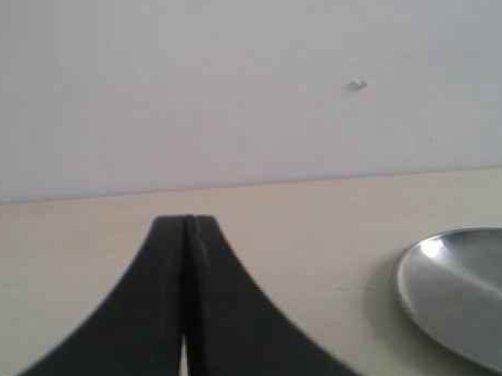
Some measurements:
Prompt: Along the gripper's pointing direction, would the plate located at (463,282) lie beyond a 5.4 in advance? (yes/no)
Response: Yes

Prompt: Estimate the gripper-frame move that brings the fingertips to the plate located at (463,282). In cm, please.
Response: right 23.7, down 22.6, forward 28.0

